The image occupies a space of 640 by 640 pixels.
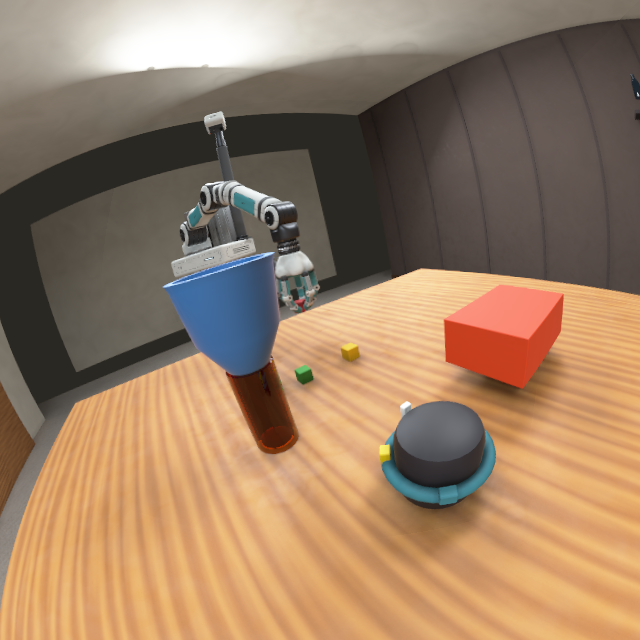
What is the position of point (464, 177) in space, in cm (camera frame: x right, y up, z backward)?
(157.4, 155.2, -250.2)

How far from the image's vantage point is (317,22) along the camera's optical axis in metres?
1.208

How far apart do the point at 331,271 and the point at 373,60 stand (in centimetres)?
413.5

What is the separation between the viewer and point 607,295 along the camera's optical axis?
1.773 ft

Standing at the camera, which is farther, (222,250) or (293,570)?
(222,250)

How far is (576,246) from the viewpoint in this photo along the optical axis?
1718 millimetres

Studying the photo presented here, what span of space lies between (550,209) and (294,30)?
262.7 cm

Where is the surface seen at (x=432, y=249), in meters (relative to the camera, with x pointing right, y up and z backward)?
(1.438, 0.901, -3.314)

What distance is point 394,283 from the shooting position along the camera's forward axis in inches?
46.04

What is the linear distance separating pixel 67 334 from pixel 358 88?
5623 mm

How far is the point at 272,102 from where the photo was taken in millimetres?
2493

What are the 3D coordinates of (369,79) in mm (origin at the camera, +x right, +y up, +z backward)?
(546, 2651, -2259)

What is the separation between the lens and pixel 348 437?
1.284 ft

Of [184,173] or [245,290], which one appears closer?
[245,290]

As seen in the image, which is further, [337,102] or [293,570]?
[337,102]

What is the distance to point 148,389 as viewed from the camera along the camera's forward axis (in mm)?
686

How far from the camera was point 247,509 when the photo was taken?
29.2cm

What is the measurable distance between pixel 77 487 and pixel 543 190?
10.799 ft

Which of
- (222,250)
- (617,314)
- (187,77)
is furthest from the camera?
(187,77)

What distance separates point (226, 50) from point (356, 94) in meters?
1.880

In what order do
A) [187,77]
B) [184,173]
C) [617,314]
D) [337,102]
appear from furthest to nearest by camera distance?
[184,173] → [337,102] → [187,77] → [617,314]

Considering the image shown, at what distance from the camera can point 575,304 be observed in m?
0.562

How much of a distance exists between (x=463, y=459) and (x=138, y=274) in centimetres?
490.1
